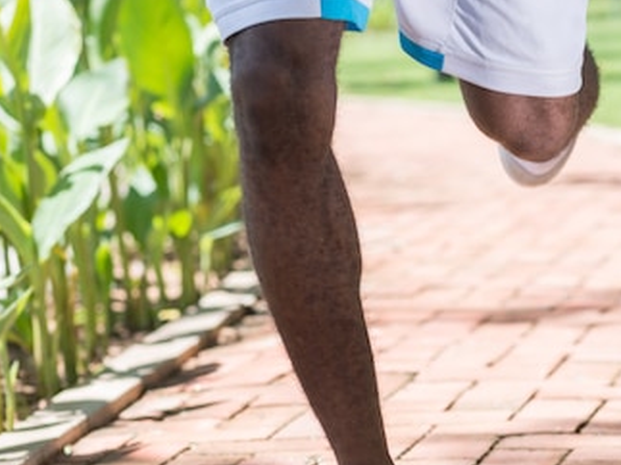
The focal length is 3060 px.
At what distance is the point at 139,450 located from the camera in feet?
20.4

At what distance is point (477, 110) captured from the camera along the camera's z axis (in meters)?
5.30

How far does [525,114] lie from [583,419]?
116 cm

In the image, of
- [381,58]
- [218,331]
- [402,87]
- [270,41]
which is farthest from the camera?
[381,58]

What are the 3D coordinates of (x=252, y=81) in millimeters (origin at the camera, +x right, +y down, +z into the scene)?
(-81, -213, 4313)

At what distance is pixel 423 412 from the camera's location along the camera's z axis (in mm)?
6528

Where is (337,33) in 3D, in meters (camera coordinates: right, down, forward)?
(0.04, -0.29, 4.42)

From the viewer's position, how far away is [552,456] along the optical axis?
5754 millimetres

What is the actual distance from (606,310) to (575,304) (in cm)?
19

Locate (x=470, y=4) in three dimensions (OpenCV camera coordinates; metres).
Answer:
(0.26, -0.36, 4.90)

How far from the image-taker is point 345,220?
443cm

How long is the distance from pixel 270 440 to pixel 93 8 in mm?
2144

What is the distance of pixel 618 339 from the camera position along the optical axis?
25.2 ft

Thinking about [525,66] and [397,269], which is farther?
[397,269]

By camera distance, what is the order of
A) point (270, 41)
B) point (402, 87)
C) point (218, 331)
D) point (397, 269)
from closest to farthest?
point (270, 41), point (218, 331), point (397, 269), point (402, 87)

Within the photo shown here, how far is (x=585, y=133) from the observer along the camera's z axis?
54.8ft

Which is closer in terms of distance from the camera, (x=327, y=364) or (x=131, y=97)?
(x=327, y=364)

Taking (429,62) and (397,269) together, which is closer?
(429,62)

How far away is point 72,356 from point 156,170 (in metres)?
1.57

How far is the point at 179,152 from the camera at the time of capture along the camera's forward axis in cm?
925

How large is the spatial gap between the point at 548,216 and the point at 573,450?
19.3ft

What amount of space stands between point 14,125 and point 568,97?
8.03ft

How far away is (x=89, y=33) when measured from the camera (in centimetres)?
816
